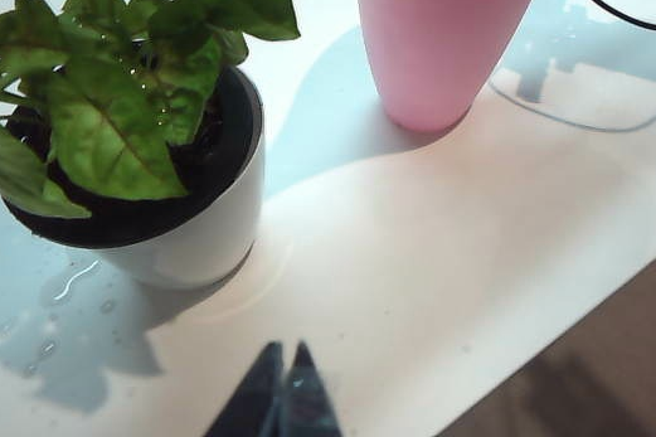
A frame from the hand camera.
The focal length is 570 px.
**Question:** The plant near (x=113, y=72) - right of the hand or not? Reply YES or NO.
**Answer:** NO

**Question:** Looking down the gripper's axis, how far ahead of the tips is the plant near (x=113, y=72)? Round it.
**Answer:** 5in

